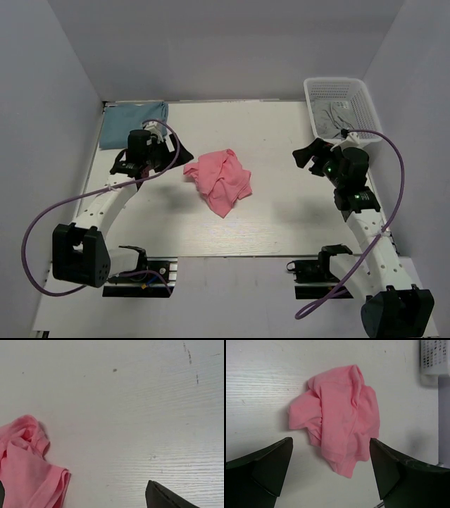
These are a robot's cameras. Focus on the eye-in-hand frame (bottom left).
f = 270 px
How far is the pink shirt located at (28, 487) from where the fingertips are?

244 millimetres

